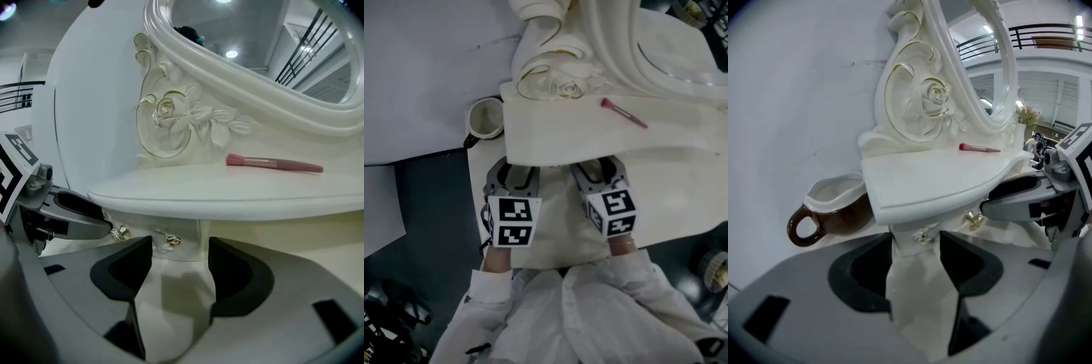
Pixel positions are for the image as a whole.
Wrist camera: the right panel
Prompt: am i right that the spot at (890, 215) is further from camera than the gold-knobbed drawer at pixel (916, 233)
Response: No.

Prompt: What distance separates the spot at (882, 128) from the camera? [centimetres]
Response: Around 14.9 cm.

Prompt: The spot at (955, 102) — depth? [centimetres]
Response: Around 18.4 cm.

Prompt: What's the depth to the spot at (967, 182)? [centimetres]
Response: Around 8.6 cm.

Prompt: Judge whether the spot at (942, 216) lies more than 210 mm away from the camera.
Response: No.

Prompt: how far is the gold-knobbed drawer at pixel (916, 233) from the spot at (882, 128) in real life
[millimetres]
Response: Around 148 mm.

